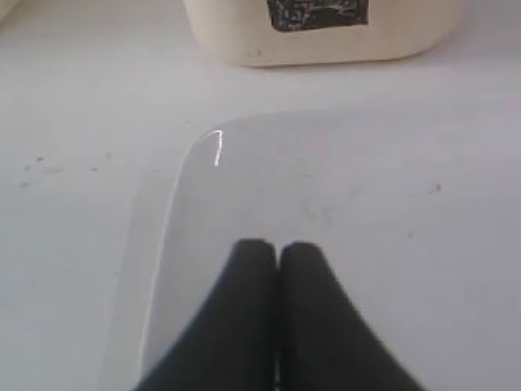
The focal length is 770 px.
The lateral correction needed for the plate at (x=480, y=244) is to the right.
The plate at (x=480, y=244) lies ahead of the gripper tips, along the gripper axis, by 18.2 centimetres.
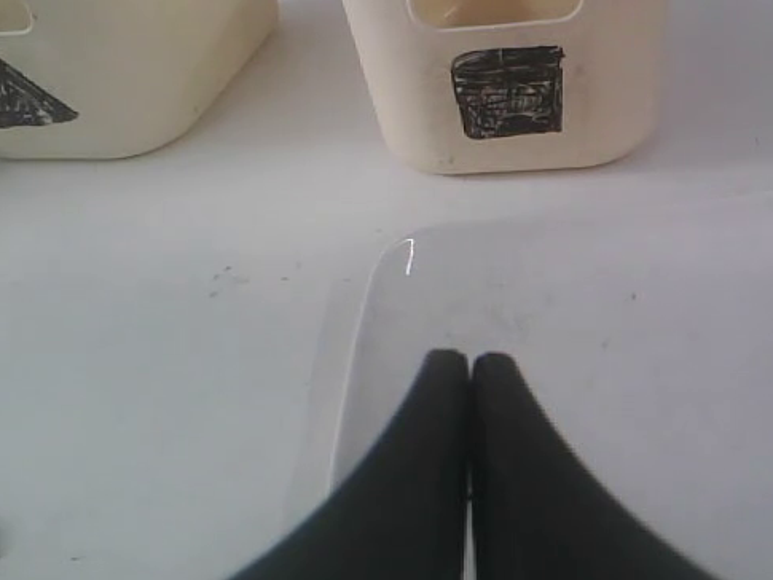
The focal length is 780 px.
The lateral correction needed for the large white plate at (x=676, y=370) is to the right.
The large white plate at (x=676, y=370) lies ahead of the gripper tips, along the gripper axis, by 17.4 centimetres.
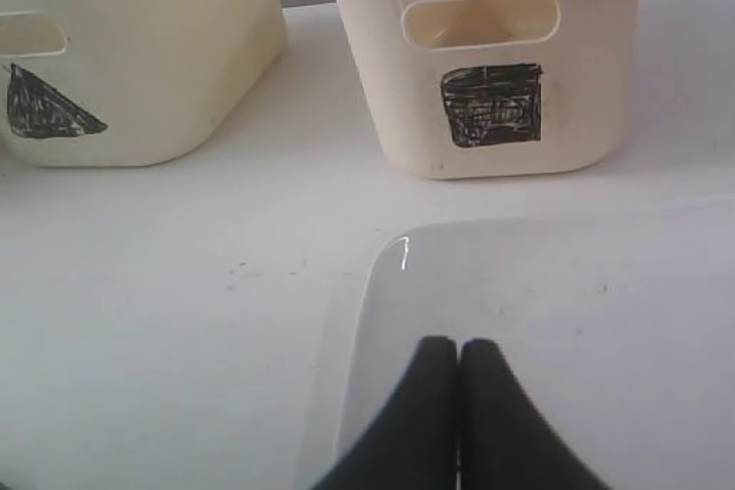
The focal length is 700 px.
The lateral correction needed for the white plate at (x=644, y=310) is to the right.
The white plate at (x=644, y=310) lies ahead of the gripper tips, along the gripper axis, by 19.9 centimetres.
